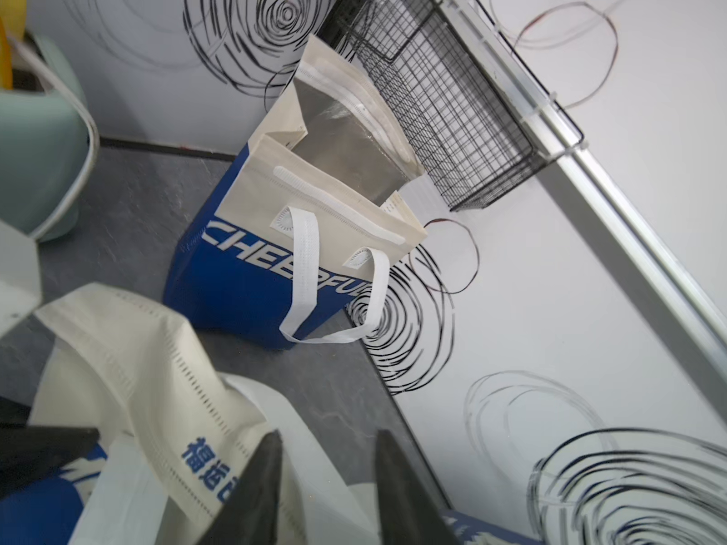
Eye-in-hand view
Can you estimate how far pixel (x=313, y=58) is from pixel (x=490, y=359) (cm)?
Roughly 47.9 cm

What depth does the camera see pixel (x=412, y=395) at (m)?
Roughly 0.608 m

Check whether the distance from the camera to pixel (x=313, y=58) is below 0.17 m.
No

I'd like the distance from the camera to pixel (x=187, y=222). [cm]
Roughly 43.8 cm

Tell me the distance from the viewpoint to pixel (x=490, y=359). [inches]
Roughly 20.9 in

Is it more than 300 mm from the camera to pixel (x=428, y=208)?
Yes

